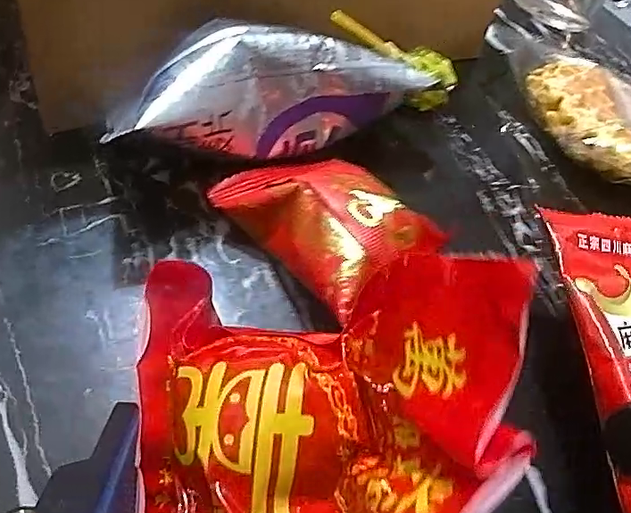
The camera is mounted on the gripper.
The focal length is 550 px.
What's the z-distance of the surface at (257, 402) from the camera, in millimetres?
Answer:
Depth: 92 millimetres.
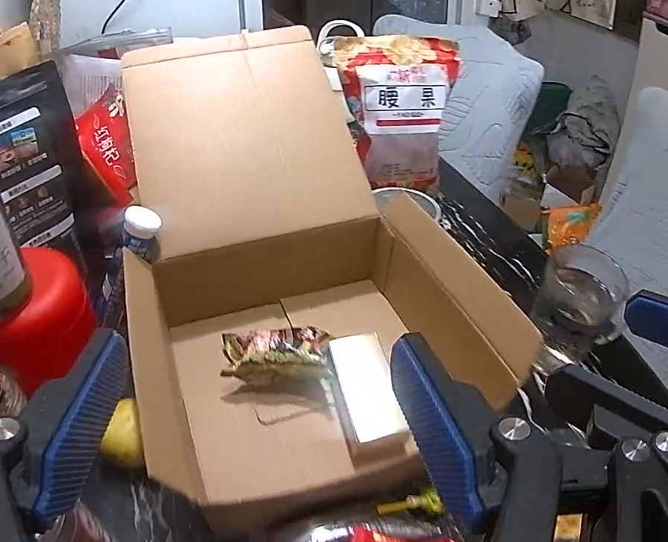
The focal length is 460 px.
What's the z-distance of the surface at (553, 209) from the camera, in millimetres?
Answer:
Depth: 1564 millimetres.
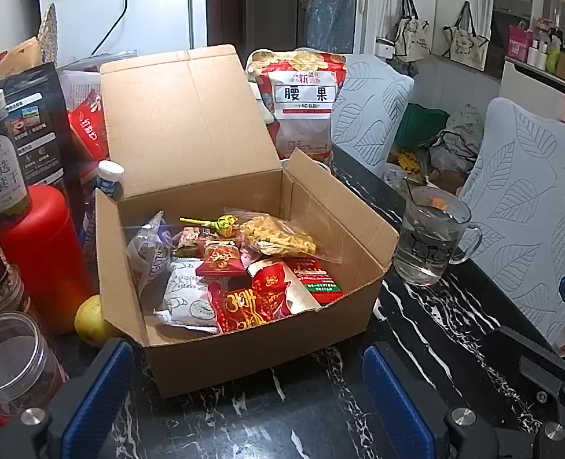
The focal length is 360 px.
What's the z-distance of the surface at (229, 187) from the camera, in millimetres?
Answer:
Depth: 480 millimetres.
